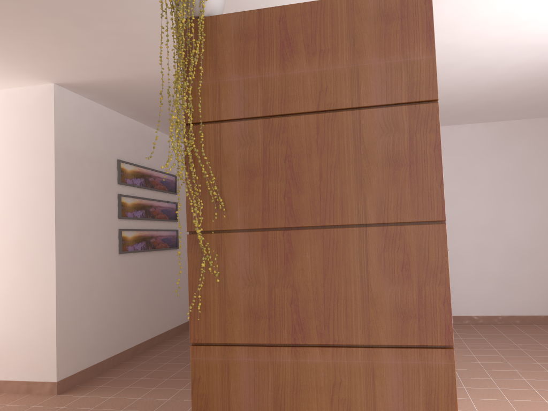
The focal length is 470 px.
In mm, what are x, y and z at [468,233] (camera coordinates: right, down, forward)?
(2437, 352, 5944)

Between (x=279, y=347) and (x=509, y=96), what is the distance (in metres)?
4.28

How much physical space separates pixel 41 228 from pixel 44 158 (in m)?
0.57

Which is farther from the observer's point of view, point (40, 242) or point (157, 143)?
point (157, 143)

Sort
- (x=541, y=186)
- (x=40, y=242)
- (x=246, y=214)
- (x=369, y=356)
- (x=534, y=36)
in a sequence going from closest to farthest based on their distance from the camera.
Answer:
(x=369, y=356)
(x=246, y=214)
(x=534, y=36)
(x=40, y=242)
(x=541, y=186)

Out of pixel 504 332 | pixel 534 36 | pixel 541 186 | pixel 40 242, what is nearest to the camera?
pixel 534 36

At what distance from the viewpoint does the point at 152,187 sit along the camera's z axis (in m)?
5.49

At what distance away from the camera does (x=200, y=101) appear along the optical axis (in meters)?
1.70

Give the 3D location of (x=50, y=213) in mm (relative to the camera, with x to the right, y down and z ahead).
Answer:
(-1803, 63, 3830)

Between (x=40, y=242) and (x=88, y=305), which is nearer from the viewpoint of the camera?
(x=40, y=242)

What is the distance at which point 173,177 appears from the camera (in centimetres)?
607

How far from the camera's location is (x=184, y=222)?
6.34m

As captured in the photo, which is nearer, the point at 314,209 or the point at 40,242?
the point at 314,209

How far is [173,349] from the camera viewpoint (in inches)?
202

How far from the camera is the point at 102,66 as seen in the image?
11.7 feet

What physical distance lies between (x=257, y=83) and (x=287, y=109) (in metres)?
0.15

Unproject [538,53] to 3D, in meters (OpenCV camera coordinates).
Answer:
(2.03, -1.17, 3.64)

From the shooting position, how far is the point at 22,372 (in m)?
3.81

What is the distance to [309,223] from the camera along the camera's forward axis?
1636mm

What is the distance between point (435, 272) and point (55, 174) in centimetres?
330

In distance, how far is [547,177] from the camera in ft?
19.0

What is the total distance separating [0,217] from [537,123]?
593 cm

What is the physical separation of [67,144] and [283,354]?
315cm
